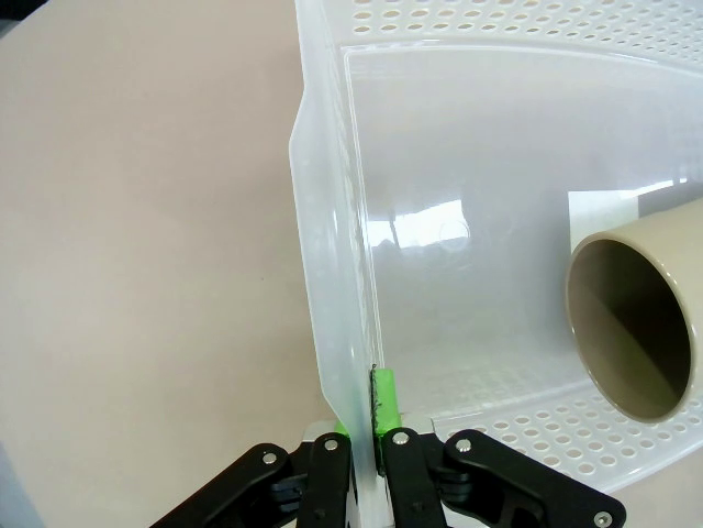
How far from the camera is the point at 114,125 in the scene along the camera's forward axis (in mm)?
220

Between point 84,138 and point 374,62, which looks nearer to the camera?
point 374,62

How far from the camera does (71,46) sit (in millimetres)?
213

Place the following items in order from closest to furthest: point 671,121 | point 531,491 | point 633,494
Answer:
point 531,491
point 671,121
point 633,494

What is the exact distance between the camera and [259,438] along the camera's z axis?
0.795 ft

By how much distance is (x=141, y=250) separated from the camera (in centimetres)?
23.2

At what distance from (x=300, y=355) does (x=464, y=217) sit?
0.121m

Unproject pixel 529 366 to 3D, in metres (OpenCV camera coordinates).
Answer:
(0.101, 0.055, 0.205)

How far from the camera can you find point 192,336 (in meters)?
0.237

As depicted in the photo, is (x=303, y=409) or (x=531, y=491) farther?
(x=303, y=409)

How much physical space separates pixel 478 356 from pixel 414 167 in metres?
0.106

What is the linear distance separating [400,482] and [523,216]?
0.505ft

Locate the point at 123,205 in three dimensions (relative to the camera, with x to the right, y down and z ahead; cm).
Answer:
(-14.8, -4.2, 22.8)

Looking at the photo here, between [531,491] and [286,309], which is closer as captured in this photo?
[531,491]

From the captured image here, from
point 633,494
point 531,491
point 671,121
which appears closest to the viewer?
point 531,491

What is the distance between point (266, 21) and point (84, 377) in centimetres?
28.7

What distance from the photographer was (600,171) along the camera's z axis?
0.185 m

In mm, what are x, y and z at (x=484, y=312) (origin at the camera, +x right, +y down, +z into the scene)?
(70, 23, 201)

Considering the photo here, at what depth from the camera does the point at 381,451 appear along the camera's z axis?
0.099 metres

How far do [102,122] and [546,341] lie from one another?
311 millimetres

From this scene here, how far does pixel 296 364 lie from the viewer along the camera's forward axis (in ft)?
0.757

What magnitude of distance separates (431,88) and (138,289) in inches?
8.43

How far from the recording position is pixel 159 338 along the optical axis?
241mm
